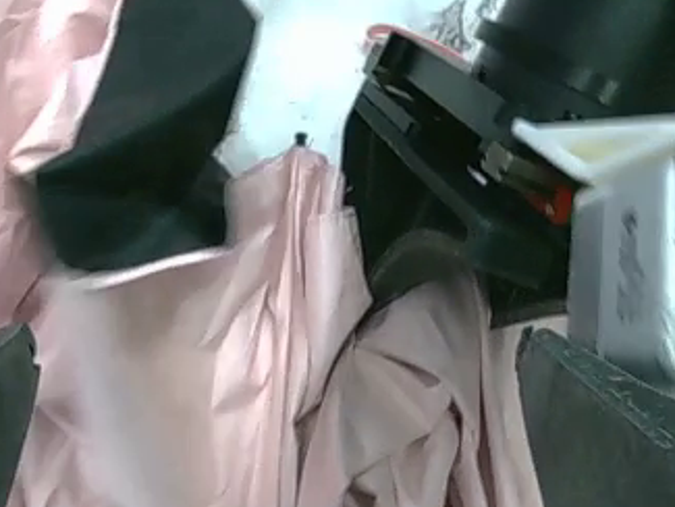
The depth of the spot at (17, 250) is 20.0 centimetres.
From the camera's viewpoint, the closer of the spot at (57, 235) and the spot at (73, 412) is the spot at (57, 235).
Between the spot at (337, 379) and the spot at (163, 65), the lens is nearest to the spot at (163, 65).
